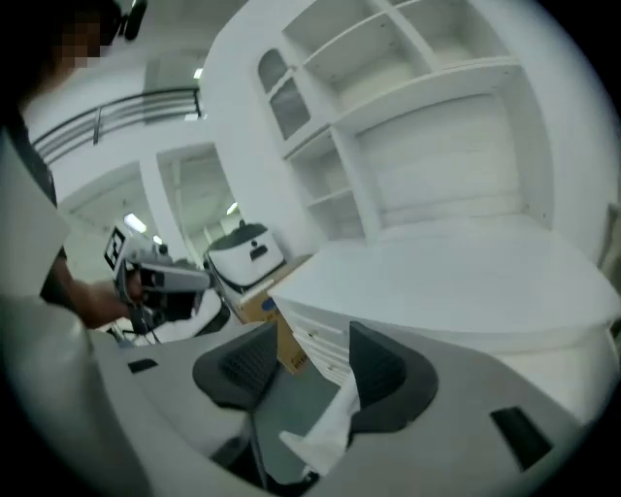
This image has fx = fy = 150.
Looking at the spot at (378, 346) and the spot at (282, 268), the one further back is the spot at (282, 268).
The camera's distance to the spot at (263, 253) is greater than its distance to the spot at (343, 243) by 38 cm.
Relative to the camera, the spot at (275, 198) sits at a depth of 121 cm.
The spot at (218, 161) has a depth from the camera of 215 cm.
In camera coordinates, the spot at (310, 248) has a depth of 119 cm.
The spot at (263, 253) and the spot at (275, 198) sit about 49 cm from each other.
